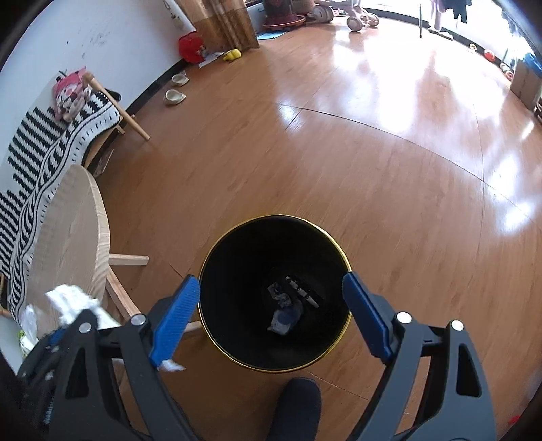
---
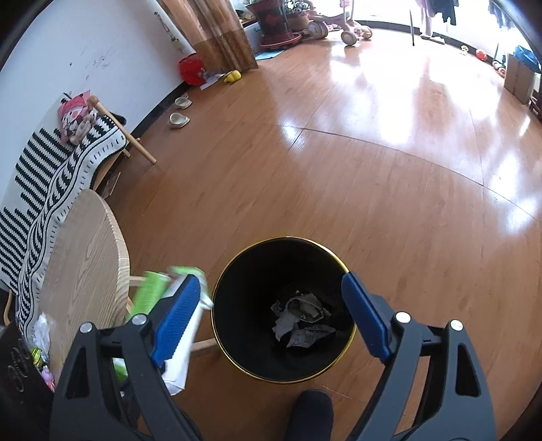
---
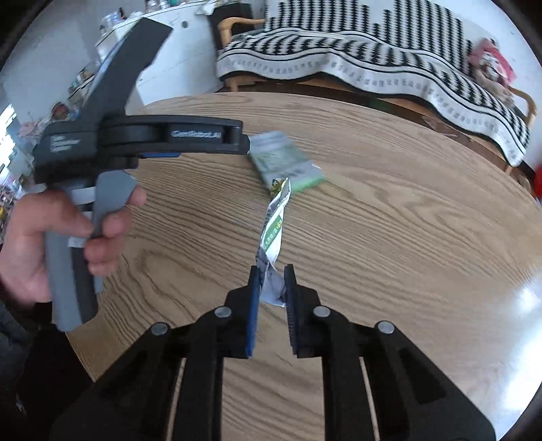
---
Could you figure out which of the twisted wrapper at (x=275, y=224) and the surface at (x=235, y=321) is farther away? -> the twisted wrapper at (x=275, y=224)
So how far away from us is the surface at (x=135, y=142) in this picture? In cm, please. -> approximately 8.3 centimeters
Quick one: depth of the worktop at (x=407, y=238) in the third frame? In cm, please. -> approximately 16.9 centimeters
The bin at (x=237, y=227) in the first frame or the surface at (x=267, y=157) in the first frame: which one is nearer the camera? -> the bin at (x=237, y=227) in the first frame
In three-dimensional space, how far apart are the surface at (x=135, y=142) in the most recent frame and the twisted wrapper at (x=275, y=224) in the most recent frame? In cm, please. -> approximately 9.6 centimeters
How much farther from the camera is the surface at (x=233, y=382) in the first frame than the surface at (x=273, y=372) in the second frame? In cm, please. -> 16.9 centimeters
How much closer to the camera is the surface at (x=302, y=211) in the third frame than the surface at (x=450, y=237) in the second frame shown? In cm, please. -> 25.4 centimeters
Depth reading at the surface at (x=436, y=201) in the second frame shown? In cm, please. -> approximately 51.1 centimeters
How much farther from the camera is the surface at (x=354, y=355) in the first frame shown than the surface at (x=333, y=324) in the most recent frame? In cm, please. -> 34.4 centimeters
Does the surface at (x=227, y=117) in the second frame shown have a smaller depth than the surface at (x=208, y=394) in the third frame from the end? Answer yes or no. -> no
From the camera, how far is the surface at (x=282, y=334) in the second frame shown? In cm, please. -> approximately 46.0 centimeters
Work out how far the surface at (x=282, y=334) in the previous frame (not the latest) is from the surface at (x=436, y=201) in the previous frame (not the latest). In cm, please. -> approximately 60.8 centimeters
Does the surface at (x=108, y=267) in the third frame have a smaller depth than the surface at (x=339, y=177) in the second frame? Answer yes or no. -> yes
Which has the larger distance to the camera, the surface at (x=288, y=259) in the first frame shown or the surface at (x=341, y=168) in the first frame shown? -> the surface at (x=341, y=168) in the first frame shown
